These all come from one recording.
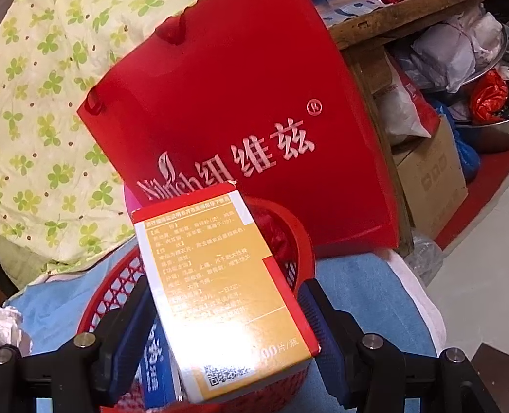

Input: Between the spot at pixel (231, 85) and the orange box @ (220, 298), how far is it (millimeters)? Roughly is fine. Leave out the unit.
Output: 208
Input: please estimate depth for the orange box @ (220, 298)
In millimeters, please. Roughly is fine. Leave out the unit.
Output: 99
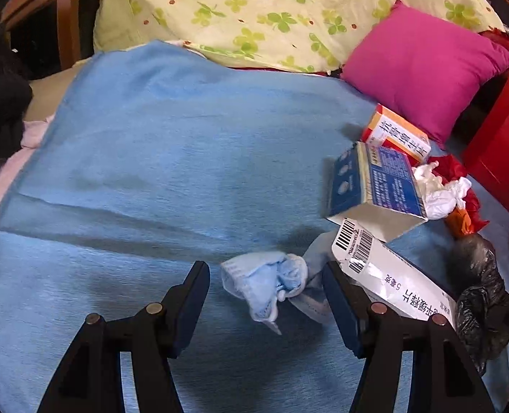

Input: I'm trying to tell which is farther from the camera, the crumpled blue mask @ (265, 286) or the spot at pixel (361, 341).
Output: crumpled blue mask @ (265, 286)
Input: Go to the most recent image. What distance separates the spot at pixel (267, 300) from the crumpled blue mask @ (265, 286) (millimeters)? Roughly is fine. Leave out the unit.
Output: 7
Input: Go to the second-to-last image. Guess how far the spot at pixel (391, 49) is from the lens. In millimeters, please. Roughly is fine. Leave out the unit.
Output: 911
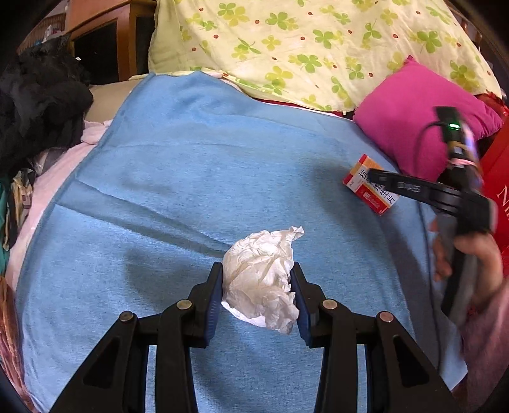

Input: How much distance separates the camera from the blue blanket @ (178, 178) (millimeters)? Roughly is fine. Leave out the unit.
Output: 255
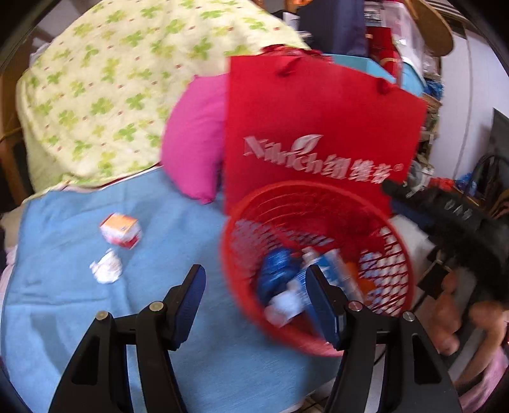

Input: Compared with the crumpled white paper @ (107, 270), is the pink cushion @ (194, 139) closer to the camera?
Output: no
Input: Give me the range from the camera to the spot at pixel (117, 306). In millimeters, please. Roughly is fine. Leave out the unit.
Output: 240
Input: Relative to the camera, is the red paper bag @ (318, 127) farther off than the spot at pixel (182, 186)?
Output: no
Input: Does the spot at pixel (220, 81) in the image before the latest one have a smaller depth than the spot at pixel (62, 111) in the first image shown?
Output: yes
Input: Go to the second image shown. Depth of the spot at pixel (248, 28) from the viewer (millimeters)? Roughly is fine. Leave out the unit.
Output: 525
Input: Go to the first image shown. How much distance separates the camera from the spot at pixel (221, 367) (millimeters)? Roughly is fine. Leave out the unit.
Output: 84
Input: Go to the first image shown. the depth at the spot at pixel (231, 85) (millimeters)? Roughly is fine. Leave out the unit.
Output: 252
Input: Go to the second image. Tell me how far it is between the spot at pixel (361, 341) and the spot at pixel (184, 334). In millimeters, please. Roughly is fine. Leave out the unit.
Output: 64
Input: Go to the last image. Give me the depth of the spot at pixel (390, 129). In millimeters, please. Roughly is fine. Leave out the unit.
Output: 216
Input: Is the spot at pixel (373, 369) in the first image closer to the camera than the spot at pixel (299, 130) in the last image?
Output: yes
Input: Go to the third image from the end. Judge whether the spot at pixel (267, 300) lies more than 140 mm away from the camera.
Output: no
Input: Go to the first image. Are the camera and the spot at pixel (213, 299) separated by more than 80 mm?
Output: yes
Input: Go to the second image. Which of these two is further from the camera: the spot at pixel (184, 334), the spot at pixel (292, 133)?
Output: spot at pixel (292, 133)
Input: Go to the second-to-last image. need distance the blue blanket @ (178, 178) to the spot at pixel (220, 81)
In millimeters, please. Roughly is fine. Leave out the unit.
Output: 359
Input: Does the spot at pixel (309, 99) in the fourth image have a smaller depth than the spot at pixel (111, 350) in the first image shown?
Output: no
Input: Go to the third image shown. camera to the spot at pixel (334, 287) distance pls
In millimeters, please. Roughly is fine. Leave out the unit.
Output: 180
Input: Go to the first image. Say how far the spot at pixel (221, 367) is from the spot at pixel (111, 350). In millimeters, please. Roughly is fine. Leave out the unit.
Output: 34
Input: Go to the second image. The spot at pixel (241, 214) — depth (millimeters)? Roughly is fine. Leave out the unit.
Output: 167
